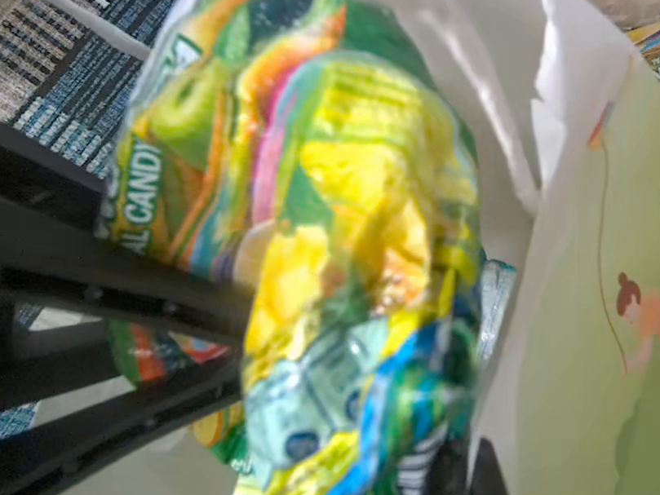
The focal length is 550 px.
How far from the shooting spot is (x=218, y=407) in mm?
146

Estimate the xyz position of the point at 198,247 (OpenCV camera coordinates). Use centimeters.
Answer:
(-2.6, -0.1, 12.8)

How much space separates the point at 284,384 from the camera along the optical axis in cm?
9.4

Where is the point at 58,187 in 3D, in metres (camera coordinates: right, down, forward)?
(-0.058, -0.014, 0.141)

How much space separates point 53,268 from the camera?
0.378ft

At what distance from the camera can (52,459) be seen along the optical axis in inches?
5.16

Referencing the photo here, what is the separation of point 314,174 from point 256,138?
1.6cm

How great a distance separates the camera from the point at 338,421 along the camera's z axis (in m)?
0.09

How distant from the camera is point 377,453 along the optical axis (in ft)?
0.29

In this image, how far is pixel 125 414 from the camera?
0.14m

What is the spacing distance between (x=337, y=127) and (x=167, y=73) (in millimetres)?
41

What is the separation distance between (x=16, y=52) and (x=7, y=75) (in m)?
0.03

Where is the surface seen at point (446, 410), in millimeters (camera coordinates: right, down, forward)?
(19, 24, 89)

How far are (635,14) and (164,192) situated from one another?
0.48 meters

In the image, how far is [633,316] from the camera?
0.419 ft

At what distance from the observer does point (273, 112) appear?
99 mm
